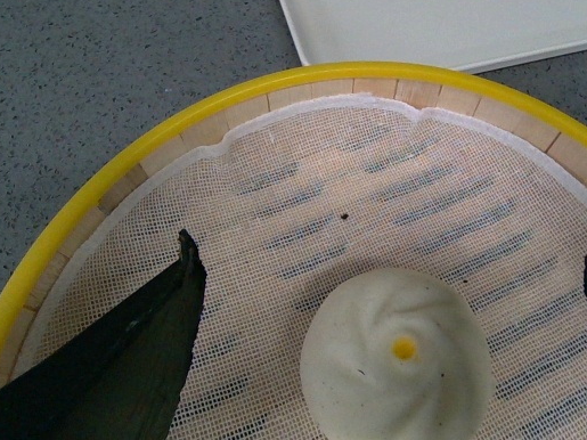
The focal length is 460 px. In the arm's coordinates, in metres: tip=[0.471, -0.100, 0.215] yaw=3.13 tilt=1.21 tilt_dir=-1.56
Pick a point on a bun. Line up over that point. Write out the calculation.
Bun: at (397, 369)
Going straight down, the gripper lands at: (382, 324)
Gap right in the image ≈ 0.004 m
Gap up in the image ≈ -0.012 m
Image right, in the arm's axes = (cos(yaw), sin(yaw)) = (cos(3.13), sin(3.13)) = (-1.000, 0.012)
Image up, in the arm's axes = (-sin(yaw), cos(yaw)) = (-0.012, -1.000)
Move = gap right × image right + gap up × image up = 0.004 × (-1.000, 0.012) + (-0.012) × (-0.012, -1.000) = (-0.004, 0.012) m
New position = tip + move = (0.471, -0.100) + (-0.004, 0.012) = (0.467, -0.088) m
Length of the move = √((-0.004)² + 0.012²) = 0.013 m
Lined up before the move (within 0.02 m)? 0.013 < 0.02, so yes
